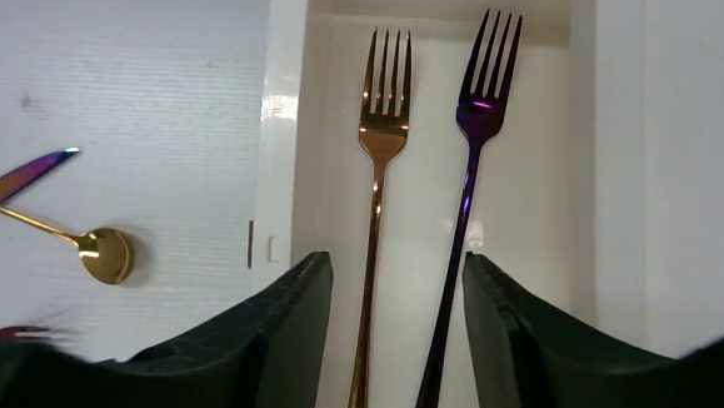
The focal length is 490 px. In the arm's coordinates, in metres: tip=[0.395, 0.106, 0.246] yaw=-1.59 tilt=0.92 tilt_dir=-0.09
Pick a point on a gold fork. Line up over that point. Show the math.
Gold fork: pixel (378, 209)
Going straight down, the gripper lands at: (379, 249)
Error right in the picture ≈ 0.000 m
Error up in the picture ≈ 0.019 m
Picture right, in the arm's axes = (cos(yaw), sin(yaw)) = (cos(-1.59), sin(-1.59)) = (-0.019, -1.000)
Picture up, in the arm's axes = (-sin(yaw), cos(yaw)) = (1.000, -0.019)
Move = error right * picture right + error up * picture up = 0.000 * (-0.019, -1.000) + 0.019 * (1.000, -0.019) = (0.019, 0.000) m
Target = tip + move = (0.395, 0.106) + (0.019, 0.000) = (0.414, 0.106) m
Length of the move = sqrt(0.019^2 + 0.000^2) = 0.019 m
Lined up before moving (within 0.02 m)? 0.019 < 0.02, so yes
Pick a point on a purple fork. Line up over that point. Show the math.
Purple fork: pixel (480, 119)
Going straight down, the gripper lands at: (379, 249)
Error right in the picture ≈ 0.049 m
Error up in the picture ≈ 0.062 m
Picture right, in the arm's axes = (cos(yaw), sin(yaw)) = (cos(-1.59), sin(-1.59)) = (-0.019, -1.000)
Picture up, in the arm's axes = (-sin(yaw), cos(yaw)) = (1.000, -0.019)
Move = error right * picture right + error up * picture up = 0.049 * (-0.019, -1.000) + 0.062 * (1.000, -0.019) = (0.061, -0.050) m
Target = tip + move = (0.395, 0.106) + (0.061, -0.050) = (0.456, 0.056) m
Length of the move = sqrt(0.061^2 + (-0.050)^2) = 0.079 m
Lined up before moving (within 0.02 m)? 0.079 >= 0.02, so no
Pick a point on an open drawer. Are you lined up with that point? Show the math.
Open drawer: pixel (549, 147)
Going straight down, the gripper lands at: (379, 249)
Error right in the picture ≈ 0.082 m
Error up in the picture ≈ 0.050 m
Picture right, in the arm's axes = (cos(yaw), sin(yaw)) = (cos(-1.59), sin(-1.59)) = (-0.019, -1.000)
Picture up, in the arm's axes = (-sin(yaw), cos(yaw)) = (1.000, -0.019)
Move = error right * picture right + error up * picture up = 0.082 * (-0.019, -1.000) + 0.050 * (1.000, -0.019) = (0.048, -0.083) m
Target = tip + move = (0.395, 0.106) + (0.048, -0.083) = (0.443, 0.023) m
Length of the move = sqrt(0.048^2 + (-0.083)^2) = 0.096 m
Lined up (within 0.02 m)? 0.096 >= 0.02, so no
